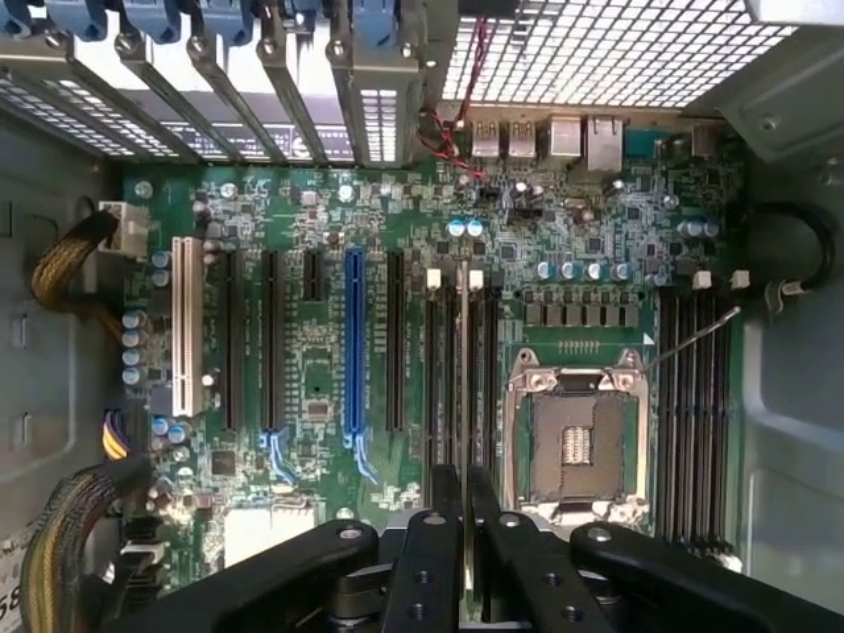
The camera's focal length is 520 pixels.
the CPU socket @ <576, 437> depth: 27.1 centimeters
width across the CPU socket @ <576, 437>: 7.7 centimeters
